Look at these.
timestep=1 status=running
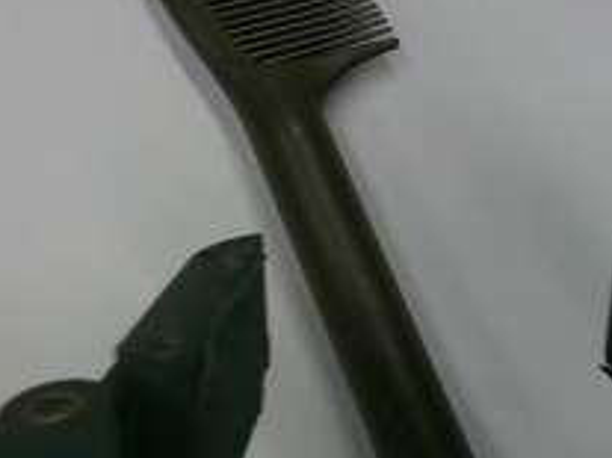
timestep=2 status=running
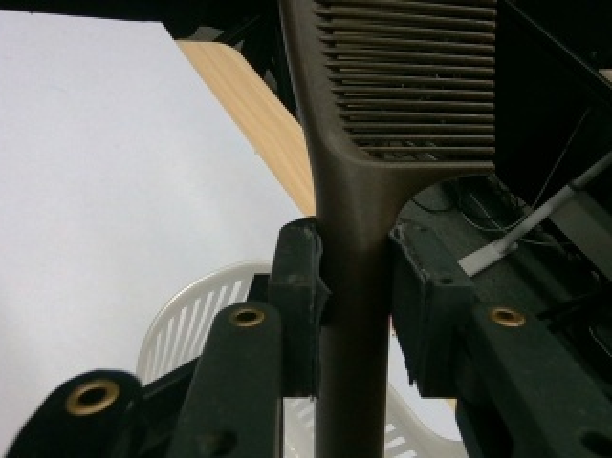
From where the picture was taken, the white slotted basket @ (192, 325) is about 18.3 centimetres away.
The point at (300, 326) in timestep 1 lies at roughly 15.0 centimetres from the camera.
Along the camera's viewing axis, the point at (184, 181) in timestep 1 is 16.0 centimetres out.
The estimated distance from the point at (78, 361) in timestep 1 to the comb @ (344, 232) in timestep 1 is 6.6 centimetres.
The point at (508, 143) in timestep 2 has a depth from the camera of 138.0 centimetres.
